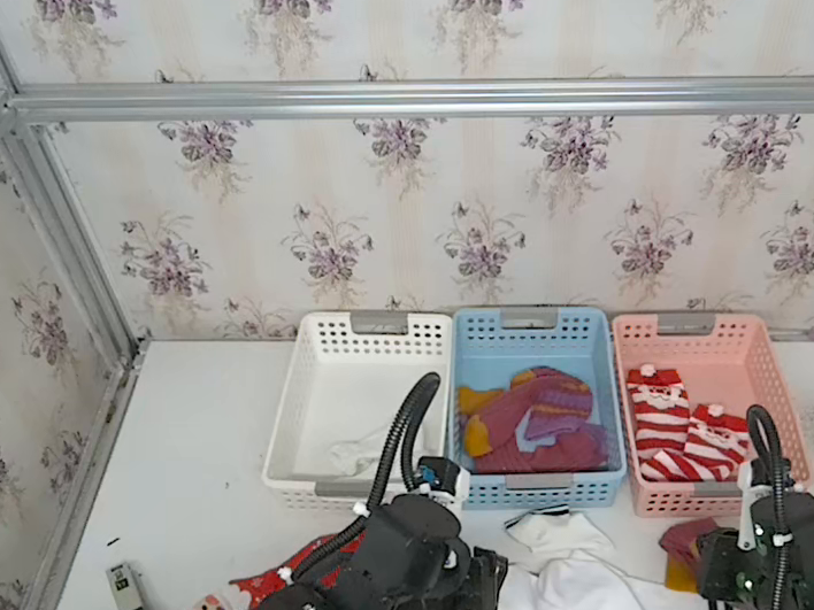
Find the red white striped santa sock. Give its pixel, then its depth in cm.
(661, 394), 113.0 cm
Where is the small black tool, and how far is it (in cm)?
(124, 588), 92.1 cm
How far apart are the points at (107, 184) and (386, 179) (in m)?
0.352
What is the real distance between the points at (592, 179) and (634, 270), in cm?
16.2
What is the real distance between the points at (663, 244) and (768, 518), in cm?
56.6
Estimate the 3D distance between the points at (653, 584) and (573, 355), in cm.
36.0
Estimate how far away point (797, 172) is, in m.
1.074
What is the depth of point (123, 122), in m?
1.002
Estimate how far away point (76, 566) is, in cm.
97.6
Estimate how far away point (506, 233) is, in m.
1.140
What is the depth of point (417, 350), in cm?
117.5
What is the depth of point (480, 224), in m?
1.129
